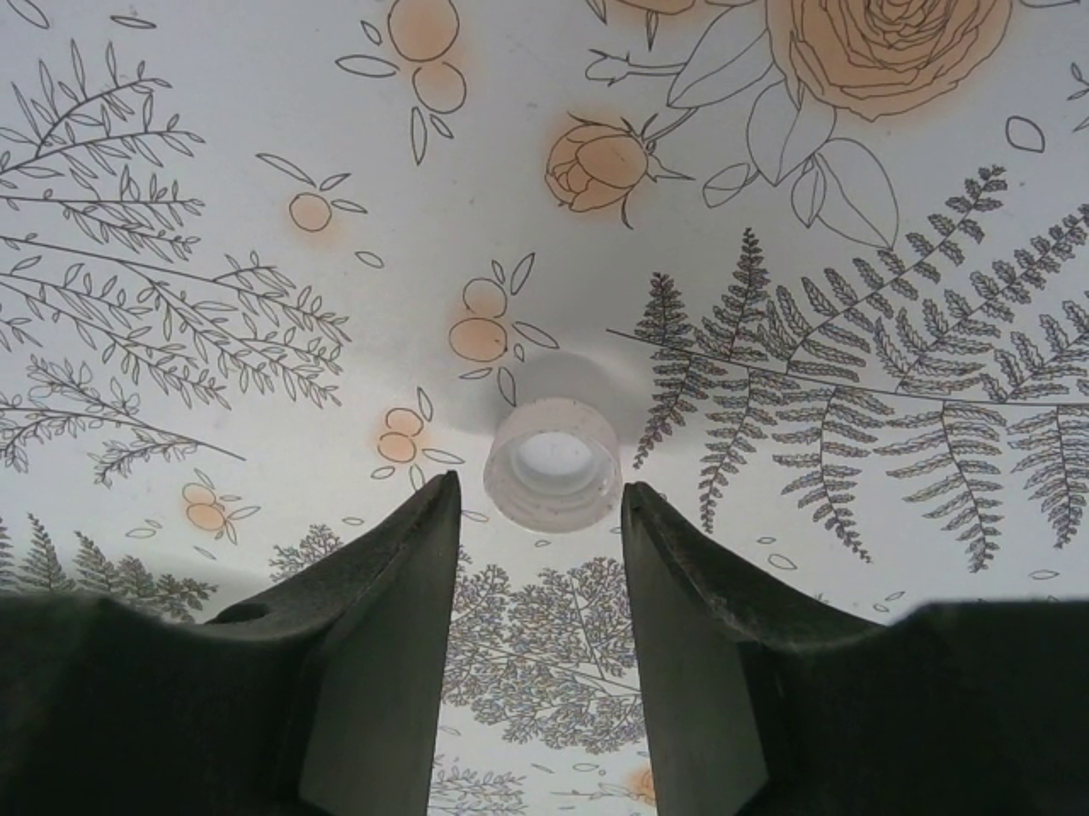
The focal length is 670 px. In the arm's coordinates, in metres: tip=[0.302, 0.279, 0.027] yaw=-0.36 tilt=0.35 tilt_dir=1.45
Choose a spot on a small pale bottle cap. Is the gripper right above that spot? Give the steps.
Small pale bottle cap: pixel (553, 459)
Going straight down, the gripper lands at: (540, 486)
Offset right in the picture ≈ 0.003 m
Offset up in the picture ≈ 0.004 m
Picture right, in the arm's axes = (cos(yaw), sin(yaw)) = (cos(-0.36), sin(-0.36)) = (0.936, -0.352)
Picture up, in the arm's axes = (-sin(yaw), cos(yaw)) = (0.352, 0.936)
Move = offset right × picture right + offset up × picture up = 0.003 × (0.936, -0.352) + 0.004 × (0.352, 0.936) = (0.004, 0.003) m
New position = tip + move = (0.302, 0.279) + (0.004, 0.003) = (0.306, 0.282) m
Distance to move = √(0.004² + 0.003²) = 0.005 m
Lined up (within 0.02 m)? 0.005 < 0.02, so yes
